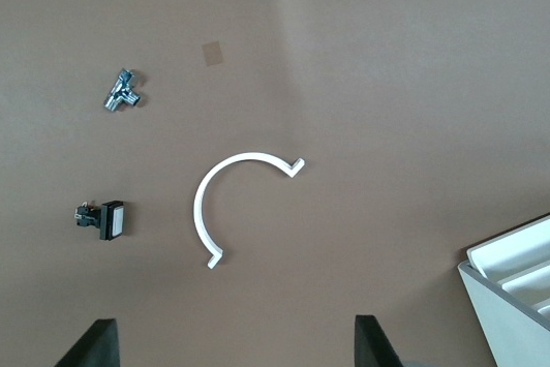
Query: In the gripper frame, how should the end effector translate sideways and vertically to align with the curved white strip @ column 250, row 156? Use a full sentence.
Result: In the gripper's own frame, pointing the fingers straight at the curved white strip @ column 250, row 156 calls for a shift of 0.9 centimeters left and 5.1 centimeters up.
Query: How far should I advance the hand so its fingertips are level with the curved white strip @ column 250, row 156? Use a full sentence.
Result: Along where the gripper points, the separation between its tips and the curved white strip @ column 250, row 156 is 40.4 centimeters.
